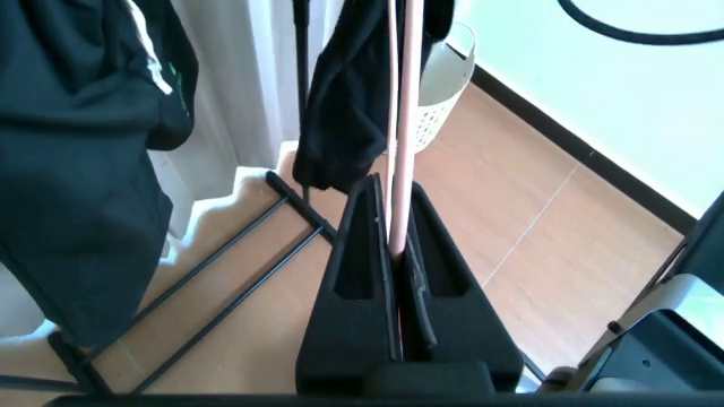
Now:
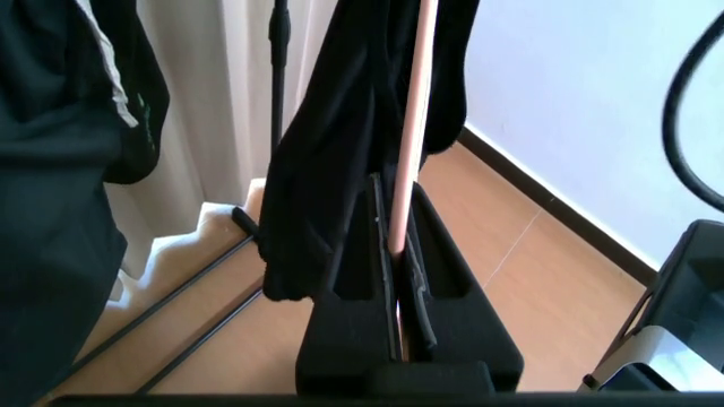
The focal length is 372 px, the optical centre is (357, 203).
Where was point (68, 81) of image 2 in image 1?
[107, 52]
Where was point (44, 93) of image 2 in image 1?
[88, 65]
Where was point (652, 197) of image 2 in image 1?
[704, 146]
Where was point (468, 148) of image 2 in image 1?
[503, 104]
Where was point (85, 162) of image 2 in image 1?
[129, 129]
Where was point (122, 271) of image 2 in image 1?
[168, 233]
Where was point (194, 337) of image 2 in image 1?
[237, 292]
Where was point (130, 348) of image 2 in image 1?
[182, 302]
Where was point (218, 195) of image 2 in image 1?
[252, 159]
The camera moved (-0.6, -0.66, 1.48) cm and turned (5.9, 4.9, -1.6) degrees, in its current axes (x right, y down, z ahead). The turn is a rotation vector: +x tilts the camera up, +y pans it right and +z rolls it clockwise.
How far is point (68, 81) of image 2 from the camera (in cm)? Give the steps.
In image 1: (107, 52)
Lens distortion: small
Without the rotation = (107, 52) rotated by (-5.9, -4.9, 1.6) degrees = (73, 80)
Parallax in x = 73 - 68 = 5 px, too small to triangulate
Estimated depth: about 37.9 cm
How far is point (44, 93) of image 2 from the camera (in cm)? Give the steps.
In image 1: (88, 65)
Lens distortion: small
Without the rotation = (88, 65) rotated by (-5.9, -4.9, 1.6) degrees = (51, 91)
Parallax in x = 51 - 44 = 7 px, too small to triangulate
Estimated depth: about 35.6 cm
